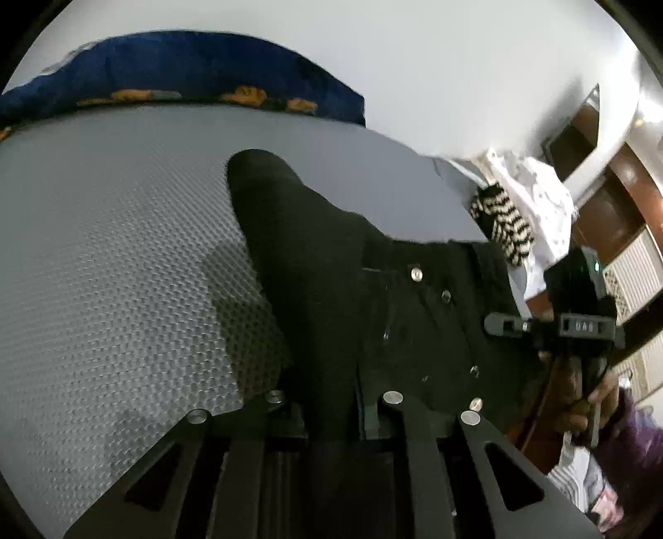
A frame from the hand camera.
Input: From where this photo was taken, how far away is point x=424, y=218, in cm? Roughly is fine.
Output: 37cm
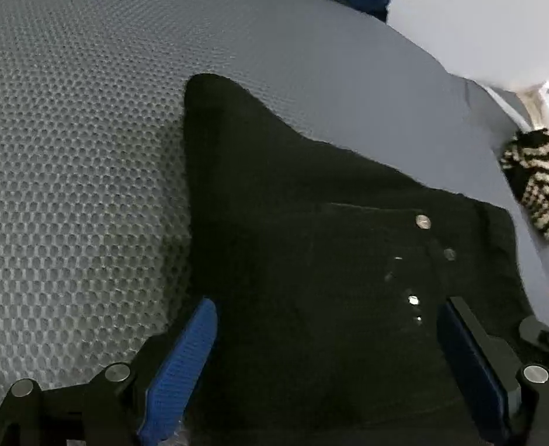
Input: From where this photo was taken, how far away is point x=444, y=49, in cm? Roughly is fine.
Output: 67cm
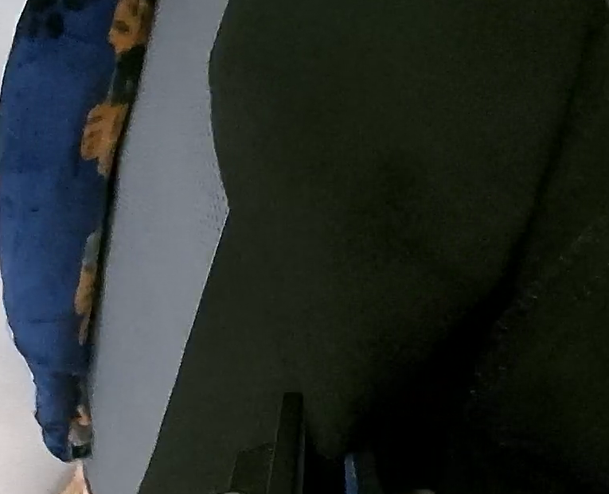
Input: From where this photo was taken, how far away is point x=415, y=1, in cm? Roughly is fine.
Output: 10cm
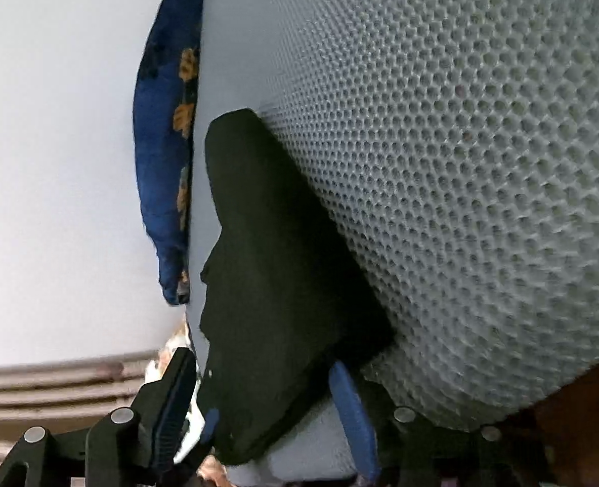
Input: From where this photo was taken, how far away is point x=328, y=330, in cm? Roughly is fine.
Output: 12cm
